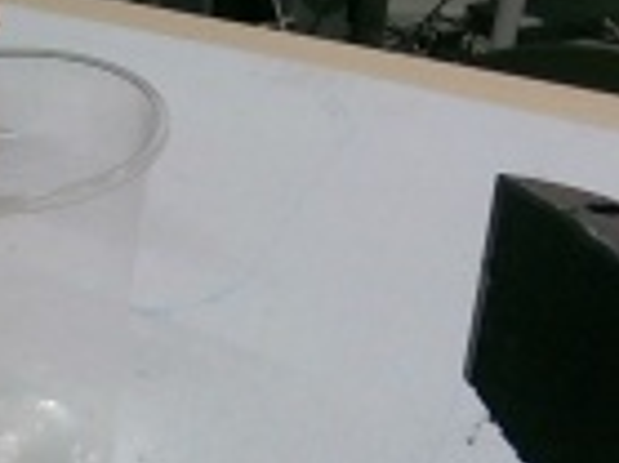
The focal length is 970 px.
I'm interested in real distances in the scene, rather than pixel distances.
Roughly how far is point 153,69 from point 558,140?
0.171 metres

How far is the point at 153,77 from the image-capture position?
1.424ft

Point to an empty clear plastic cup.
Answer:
(2, 247)

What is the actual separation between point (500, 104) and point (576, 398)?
35.4 cm

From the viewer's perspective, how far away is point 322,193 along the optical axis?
36.4 centimetres

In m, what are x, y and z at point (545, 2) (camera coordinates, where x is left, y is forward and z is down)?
(-0.516, 2.434, -0.520)

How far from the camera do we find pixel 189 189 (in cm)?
35.6

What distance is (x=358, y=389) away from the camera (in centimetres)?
27.6

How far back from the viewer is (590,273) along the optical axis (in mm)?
101

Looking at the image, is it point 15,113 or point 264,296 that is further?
point 264,296

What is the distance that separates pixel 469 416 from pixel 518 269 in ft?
0.552

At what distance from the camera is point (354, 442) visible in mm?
258

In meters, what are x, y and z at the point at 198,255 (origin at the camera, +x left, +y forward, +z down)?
(0.037, 0.321, 0.008)

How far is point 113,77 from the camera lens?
0.713 ft

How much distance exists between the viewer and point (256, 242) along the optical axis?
1.087 ft

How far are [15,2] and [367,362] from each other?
35.1 centimetres

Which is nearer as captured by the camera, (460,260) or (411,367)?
(411,367)

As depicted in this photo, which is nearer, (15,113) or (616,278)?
(616,278)
